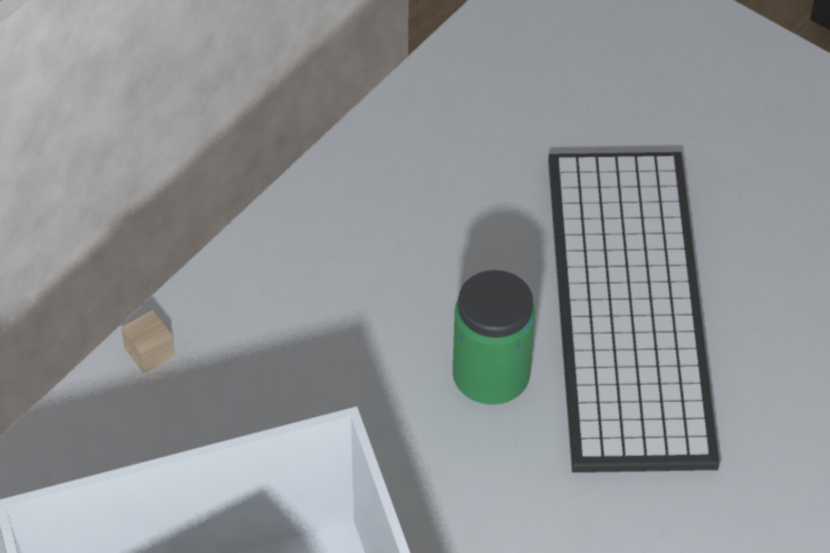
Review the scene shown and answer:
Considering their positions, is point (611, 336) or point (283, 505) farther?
point (611, 336)

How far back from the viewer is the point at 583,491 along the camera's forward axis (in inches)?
80.77

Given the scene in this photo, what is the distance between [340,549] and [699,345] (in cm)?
38.6

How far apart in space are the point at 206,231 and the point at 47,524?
85.8 centimetres

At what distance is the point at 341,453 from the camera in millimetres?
1934

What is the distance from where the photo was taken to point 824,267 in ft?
7.219

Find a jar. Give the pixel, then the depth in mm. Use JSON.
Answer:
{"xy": [493, 337], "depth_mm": 2018}

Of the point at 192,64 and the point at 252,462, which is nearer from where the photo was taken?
the point at 252,462

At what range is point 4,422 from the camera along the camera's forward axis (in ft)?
8.356

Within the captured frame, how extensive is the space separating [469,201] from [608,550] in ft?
1.318

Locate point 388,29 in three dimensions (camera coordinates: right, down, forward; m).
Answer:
(-0.032, -0.298, 2.811)

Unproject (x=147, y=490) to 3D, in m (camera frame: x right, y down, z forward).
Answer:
(-0.217, 0.173, 1.887)

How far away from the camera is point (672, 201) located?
2.229 metres

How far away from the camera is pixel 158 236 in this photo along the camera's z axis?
2.611m

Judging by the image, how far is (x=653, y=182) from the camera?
223.8 centimetres

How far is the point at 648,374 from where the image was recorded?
210.6 centimetres

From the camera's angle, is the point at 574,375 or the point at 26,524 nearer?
the point at 26,524

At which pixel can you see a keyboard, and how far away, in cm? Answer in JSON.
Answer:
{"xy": [630, 314], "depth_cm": 214.9}

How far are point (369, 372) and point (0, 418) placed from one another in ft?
1.915
